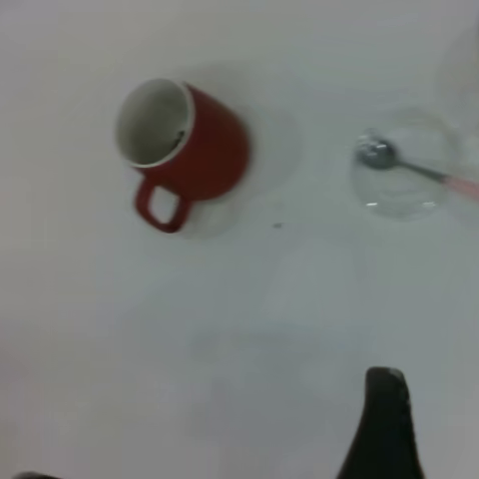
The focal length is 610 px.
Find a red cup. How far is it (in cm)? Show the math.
Location: (181, 165)
Edge pixels: (131, 92), (213, 198)
Size in the image = √((213 - 131)² + (198 - 92)²) = 134 px
Physical size ≈ 10.9 cm
Depth = focal length × physical size / size in the image = 610 × 10.9 / 134 = 49.6 cm
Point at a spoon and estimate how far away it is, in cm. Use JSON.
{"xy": [376, 154], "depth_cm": 49.9}
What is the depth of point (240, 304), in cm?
52.1
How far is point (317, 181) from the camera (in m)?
0.517
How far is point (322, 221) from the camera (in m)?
0.507
